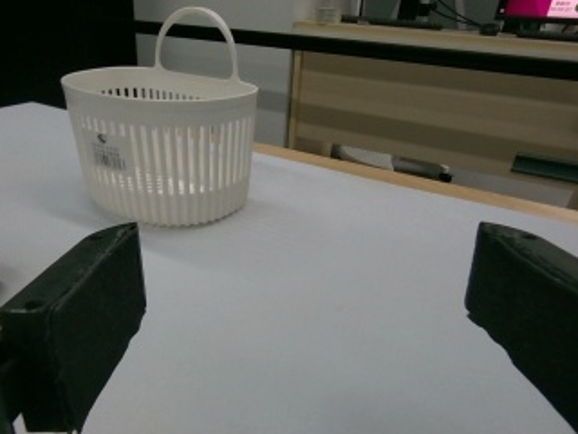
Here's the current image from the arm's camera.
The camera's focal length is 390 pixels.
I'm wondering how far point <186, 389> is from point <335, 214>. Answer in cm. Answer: 20.9
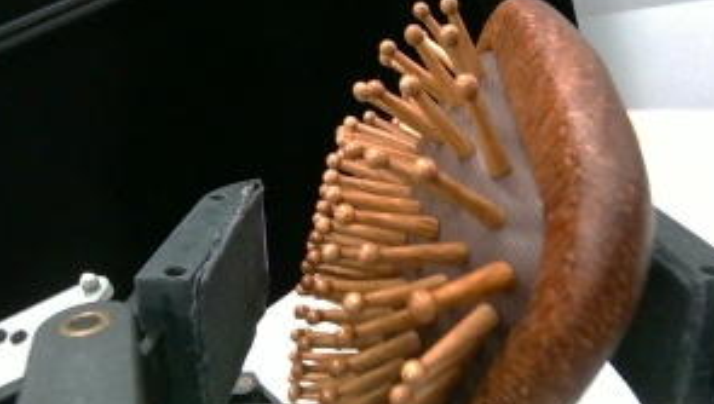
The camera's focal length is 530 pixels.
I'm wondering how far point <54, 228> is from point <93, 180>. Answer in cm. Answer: 12.9
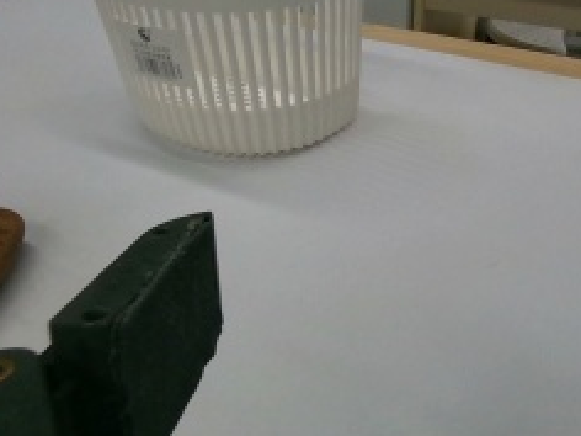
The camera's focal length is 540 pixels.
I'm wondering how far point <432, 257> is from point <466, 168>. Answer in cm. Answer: 7.6
